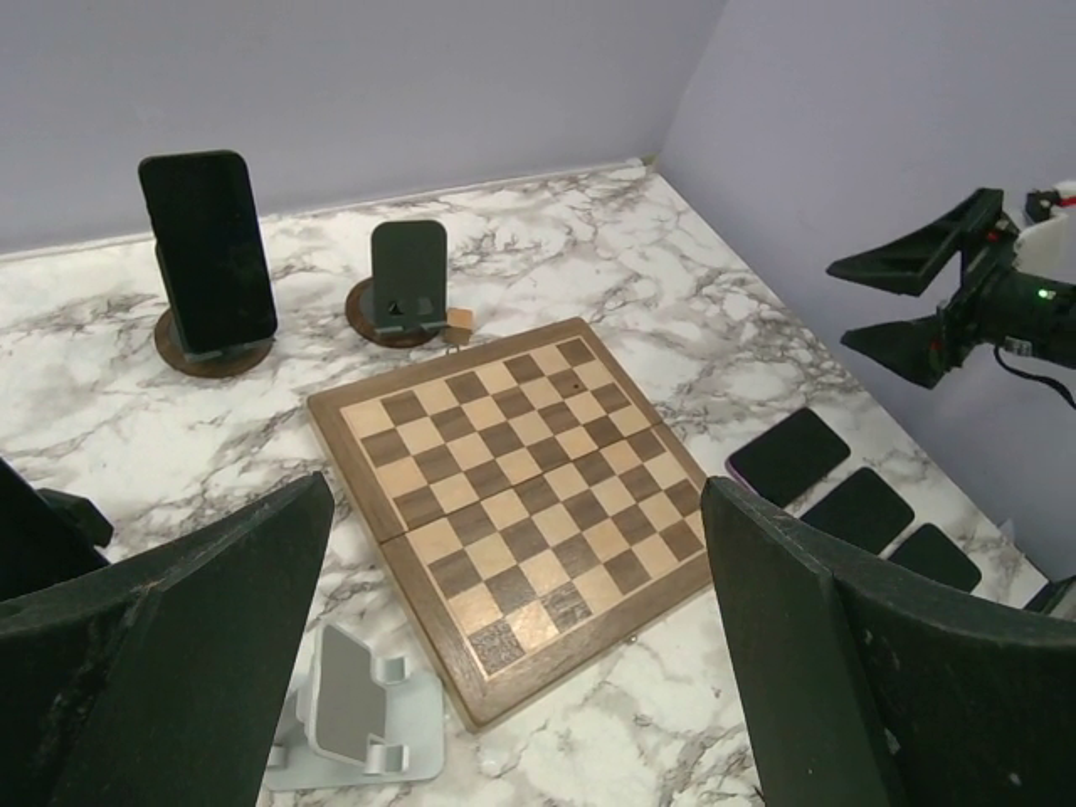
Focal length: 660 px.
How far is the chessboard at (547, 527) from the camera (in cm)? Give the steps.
Physical size ≈ 28.3 cm
Opposite edges: (459, 353), (608, 645)
Size in pixels = sqrt((608 - 459)^2 + (645 - 353)^2) = 328 px
Distance from the camera = focal length * physical size / size in pixels = 660 * 28.3 / 328 = 56.9 cm
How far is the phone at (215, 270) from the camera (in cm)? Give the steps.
Physical size ≈ 14.7 cm
Opposite edges: (188, 153), (233, 346)
Size in pixels = sqrt((233 - 188)^2 + (346 - 153)^2) = 198 px
Distance from the camera = focal length * physical size / size in pixels = 660 * 14.7 / 198 = 49.0 cm
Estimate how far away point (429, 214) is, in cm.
74.9
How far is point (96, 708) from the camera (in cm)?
7.1
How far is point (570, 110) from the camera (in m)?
0.807
